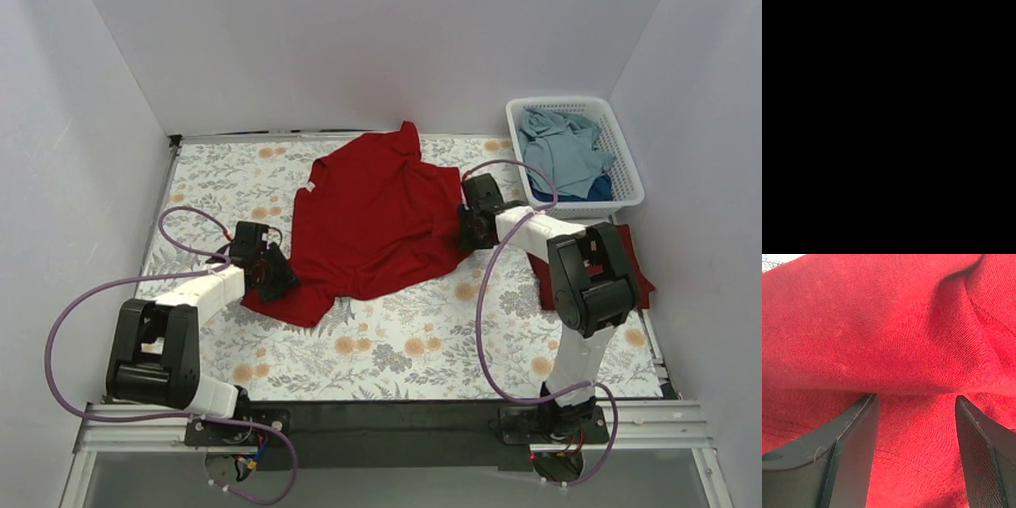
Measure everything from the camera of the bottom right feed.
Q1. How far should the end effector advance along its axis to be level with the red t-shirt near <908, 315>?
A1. 1.8 centimetres forward.

